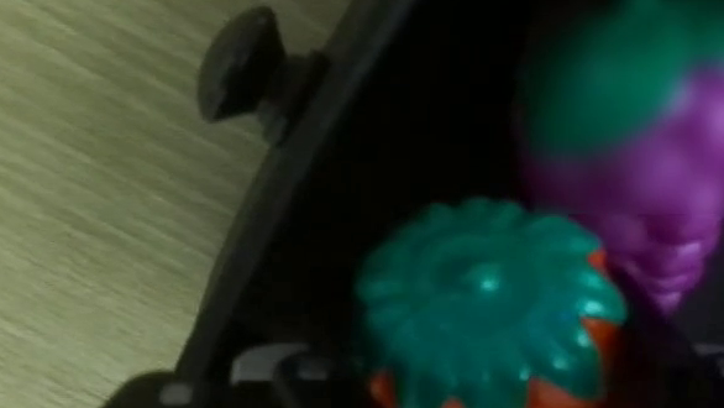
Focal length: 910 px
[request] what depth is the strawberry seen at x=491, y=310 at
Use inches. Number only.
[reply] 5.7
[request] Tell me the distance from the viewpoint to pixel x=407, y=391. Use inches. Number only.
[reply] 5.6
[request] How far from the camera would you say pixel x=298, y=301 is in inches? Number only.
[reply] 8.7
[request] Which has the larger distance to the camera, pixel x=602, y=325 or pixel x=31, y=135?
[reply] pixel x=31, y=135
[request] What distance separates pixel x=435, y=375 from the camera in inches? Number only.
[reply] 5.6
[request] How far from the camera would you say pixel x=50, y=32 is in inches? Number only.
[reply] 8.1
[request] What's the depth to pixel x=5, y=291 in inches? Number only.
[reply] 9.2
[request] How far are pixel x=5, y=291 and the strawberry seen at x=491, y=310 from each other in inches? Number only.
[reply] 5.7
